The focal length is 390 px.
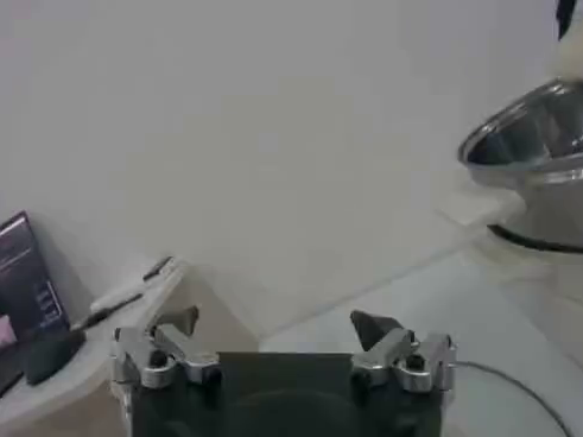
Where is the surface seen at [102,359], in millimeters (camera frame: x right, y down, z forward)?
(-236, 176, 468)

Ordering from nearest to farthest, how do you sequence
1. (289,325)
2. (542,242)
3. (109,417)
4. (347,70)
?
(542,242) → (109,417) → (347,70) → (289,325)

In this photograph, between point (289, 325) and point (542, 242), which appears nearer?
point (542, 242)

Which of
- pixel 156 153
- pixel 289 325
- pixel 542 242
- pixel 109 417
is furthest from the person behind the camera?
pixel 289 325

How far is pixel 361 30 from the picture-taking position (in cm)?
62.2

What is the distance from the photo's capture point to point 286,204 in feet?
2.330

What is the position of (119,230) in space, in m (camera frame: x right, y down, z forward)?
(-0.342, 0.025, 0.748)

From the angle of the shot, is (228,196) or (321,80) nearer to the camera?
(321,80)

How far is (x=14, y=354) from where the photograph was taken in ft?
2.443

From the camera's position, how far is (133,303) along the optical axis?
64.2cm

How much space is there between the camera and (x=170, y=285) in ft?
2.203

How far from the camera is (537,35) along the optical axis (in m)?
0.604

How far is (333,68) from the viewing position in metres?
0.640

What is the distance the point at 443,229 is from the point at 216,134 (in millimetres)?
428

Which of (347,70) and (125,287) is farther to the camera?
(125,287)

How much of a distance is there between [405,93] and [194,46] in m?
0.356

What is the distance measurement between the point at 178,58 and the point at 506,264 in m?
0.574

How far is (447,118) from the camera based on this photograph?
649mm

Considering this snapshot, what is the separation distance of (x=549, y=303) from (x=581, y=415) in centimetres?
9.4

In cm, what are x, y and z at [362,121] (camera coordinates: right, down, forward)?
(11.6, -16.0, 66.0)

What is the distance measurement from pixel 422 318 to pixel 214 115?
18.37 inches

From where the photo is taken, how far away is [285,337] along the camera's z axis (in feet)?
2.446

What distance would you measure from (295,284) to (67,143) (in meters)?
0.512
